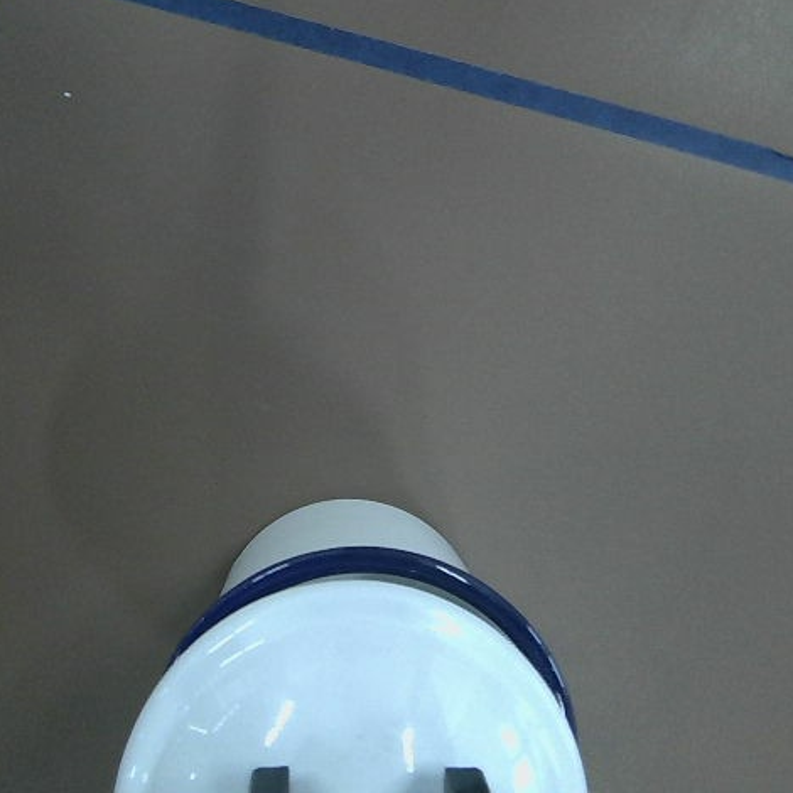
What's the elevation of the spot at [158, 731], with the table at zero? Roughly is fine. Its height is 0.13 meters.
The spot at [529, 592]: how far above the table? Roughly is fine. It's 0.00 meters up.
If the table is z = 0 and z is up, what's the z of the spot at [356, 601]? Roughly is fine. Its height is 0.12 meters.
